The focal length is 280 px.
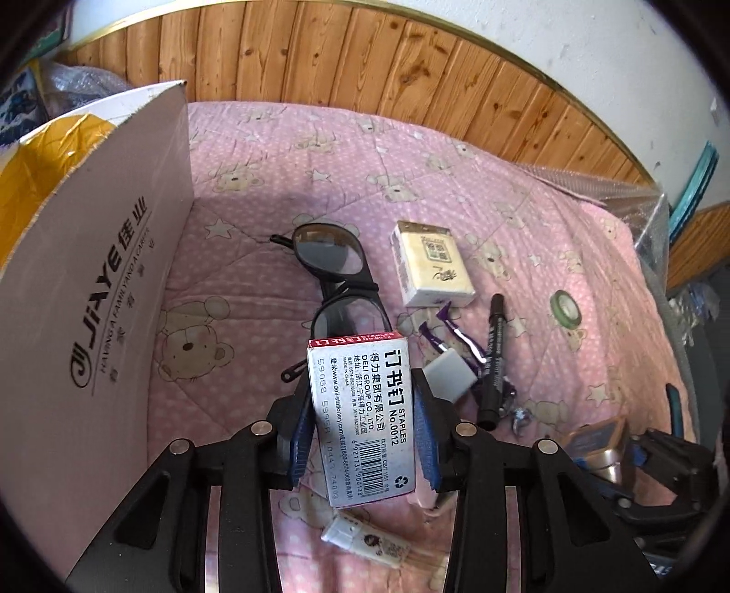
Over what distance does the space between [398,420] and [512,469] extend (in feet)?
0.153

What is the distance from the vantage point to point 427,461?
7.7 centimetres

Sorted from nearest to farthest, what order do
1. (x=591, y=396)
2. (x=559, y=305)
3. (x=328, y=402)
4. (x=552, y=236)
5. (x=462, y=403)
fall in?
(x=328, y=402) < (x=462, y=403) < (x=591, y=396) < (x=559, y=305) < (x=552, y=236)

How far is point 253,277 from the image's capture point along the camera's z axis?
0.634 feet

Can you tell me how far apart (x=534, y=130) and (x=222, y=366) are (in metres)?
0.657

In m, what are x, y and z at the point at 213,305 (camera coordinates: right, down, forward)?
(-0.100, 0.002, 0.173)

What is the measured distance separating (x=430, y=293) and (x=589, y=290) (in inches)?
10.17

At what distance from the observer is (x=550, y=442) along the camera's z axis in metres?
0.063

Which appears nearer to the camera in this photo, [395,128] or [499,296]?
[499,296]

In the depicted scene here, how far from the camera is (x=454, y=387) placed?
0.528 ft

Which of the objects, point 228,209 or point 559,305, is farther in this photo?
point 559,305

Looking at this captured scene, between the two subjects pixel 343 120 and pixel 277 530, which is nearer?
pixel 277 530

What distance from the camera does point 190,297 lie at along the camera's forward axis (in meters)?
0.171

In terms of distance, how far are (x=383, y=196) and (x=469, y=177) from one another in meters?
0.185

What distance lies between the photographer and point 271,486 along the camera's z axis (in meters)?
0.065

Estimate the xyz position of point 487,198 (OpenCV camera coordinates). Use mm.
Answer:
(181, -148, 355)

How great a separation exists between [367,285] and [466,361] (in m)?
0.091

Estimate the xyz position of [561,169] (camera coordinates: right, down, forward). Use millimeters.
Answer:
(477, -317, 488)

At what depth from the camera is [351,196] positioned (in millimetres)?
272

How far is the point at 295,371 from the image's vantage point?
15.0cm

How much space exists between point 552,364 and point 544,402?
44 mm

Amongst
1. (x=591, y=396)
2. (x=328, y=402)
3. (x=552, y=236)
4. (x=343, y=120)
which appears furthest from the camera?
(x=343, y=120)

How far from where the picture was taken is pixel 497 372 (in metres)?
0.162
